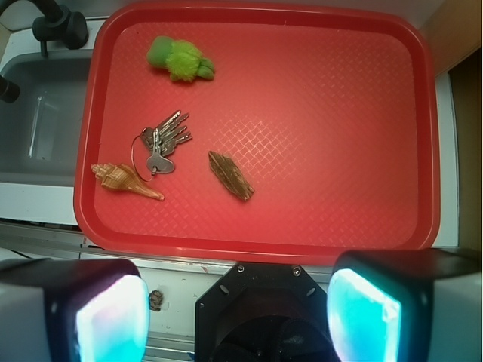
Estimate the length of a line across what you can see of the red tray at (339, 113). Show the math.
Actual size ≈ 42.0 cm
Opposite edges: (83, 124), (438, 141)
Size in pixels = √((438 − 83)² + (141 − 124)²) = 355 px
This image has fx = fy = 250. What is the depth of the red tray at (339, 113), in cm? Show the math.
Depth = focal length × actual size / size in pixels = 250 × 42.0 / 355 = 29.6 cm
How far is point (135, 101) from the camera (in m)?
0.306
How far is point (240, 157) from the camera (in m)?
0.292
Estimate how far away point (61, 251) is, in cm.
30.0
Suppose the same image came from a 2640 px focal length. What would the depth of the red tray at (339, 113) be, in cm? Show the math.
Depth = focal length × actual size / size in pixels = 2640 × 42.0 / 355 = 312.3 cm
